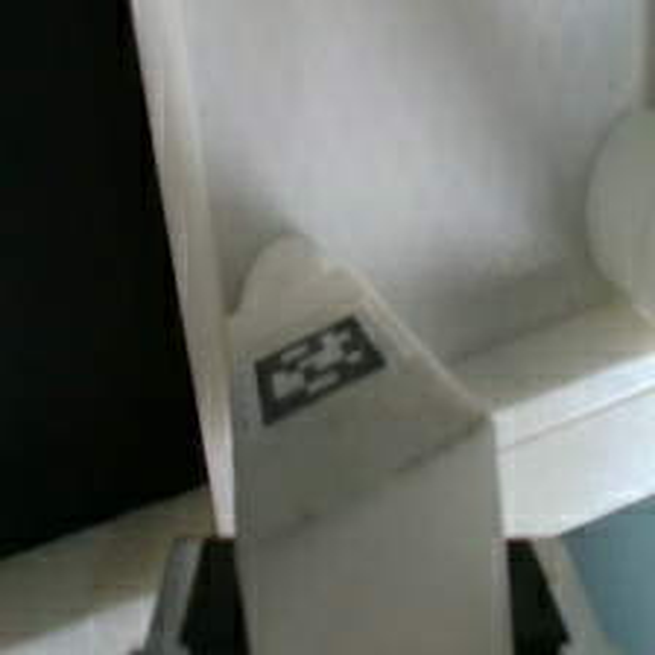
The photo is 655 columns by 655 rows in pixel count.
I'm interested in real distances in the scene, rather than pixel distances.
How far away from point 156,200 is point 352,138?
5.9 cm

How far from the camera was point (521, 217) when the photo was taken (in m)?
0.149

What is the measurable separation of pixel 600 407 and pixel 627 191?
0.119 feet

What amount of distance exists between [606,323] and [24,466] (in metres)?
0.187

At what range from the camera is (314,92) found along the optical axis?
0.442ft

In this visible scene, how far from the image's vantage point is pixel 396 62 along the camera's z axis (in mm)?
136

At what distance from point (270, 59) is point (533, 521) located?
109 millimetres

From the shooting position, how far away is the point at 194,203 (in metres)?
0.118

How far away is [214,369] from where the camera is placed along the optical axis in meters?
0.120

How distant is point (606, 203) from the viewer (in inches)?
5.63

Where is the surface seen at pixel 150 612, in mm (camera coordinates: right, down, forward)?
(-50, 45, 129)

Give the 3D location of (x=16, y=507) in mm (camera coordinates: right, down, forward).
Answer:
(-101, 33, 147)

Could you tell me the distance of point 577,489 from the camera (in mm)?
139

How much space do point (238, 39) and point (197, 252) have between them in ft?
0.128

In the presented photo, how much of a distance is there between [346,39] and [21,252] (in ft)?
0.328

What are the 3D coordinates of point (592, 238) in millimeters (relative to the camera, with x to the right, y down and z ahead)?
(84, -15, 150)

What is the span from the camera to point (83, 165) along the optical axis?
0.131 meters

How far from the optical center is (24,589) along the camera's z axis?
0.457 ft
